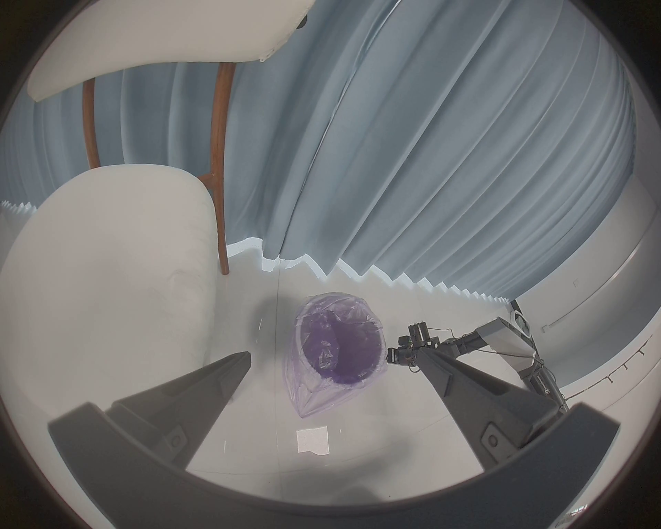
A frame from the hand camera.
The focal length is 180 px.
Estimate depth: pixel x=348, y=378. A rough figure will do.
about 34 cm
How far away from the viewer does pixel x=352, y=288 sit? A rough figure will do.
about 82 cm
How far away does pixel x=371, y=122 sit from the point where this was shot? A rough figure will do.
about 41 cm
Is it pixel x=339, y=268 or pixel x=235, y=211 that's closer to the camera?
pixel x=235, y=211
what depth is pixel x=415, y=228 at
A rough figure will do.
about 73 cm
